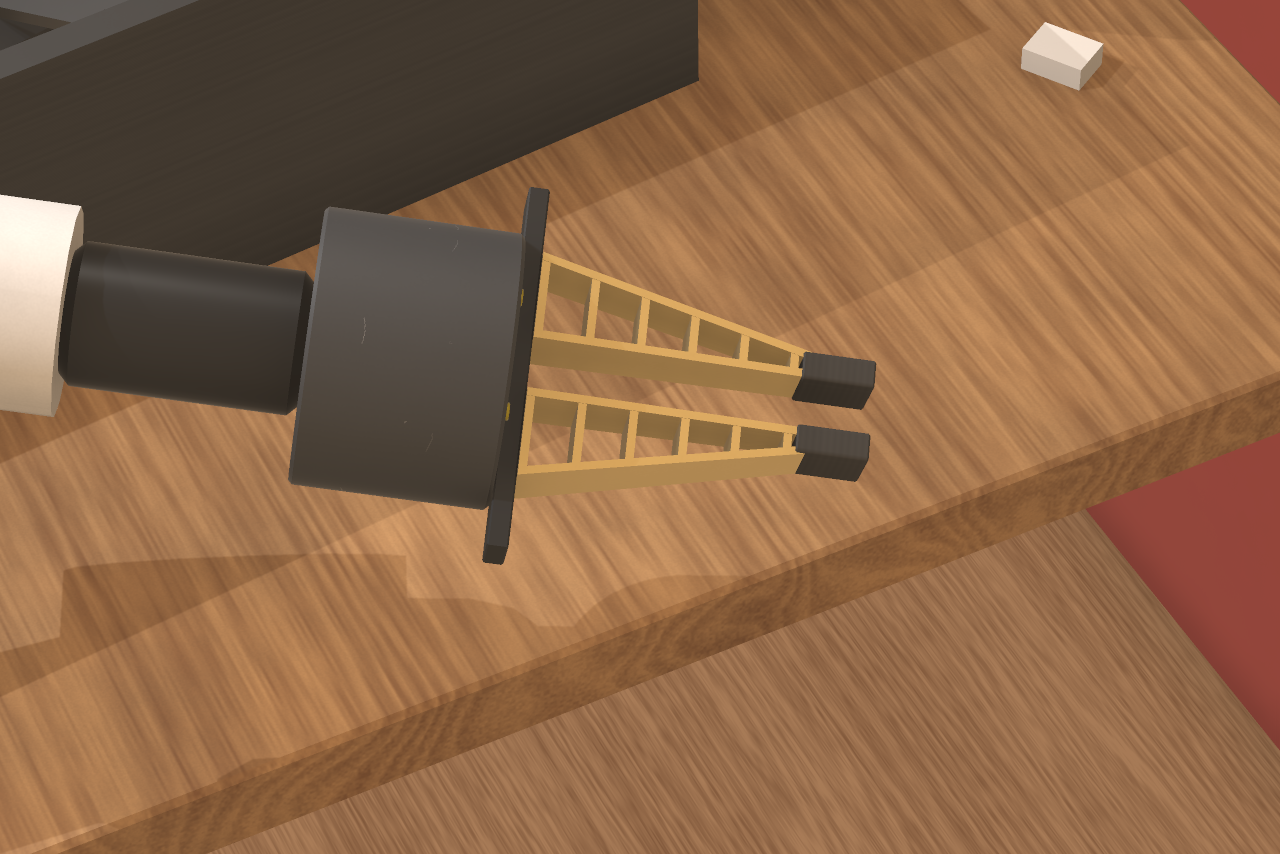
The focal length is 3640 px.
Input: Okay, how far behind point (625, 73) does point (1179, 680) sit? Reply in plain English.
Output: About 0.65 meters further away.
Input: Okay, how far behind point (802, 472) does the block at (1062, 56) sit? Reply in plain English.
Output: About 0.26 meters further away.
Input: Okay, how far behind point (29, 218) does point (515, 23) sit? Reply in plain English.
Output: About 0.24 meters further away.
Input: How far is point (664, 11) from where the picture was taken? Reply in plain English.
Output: Looks like 1.26 meters.
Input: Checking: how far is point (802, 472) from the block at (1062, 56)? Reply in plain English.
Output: My estimate is 0.32 meters.
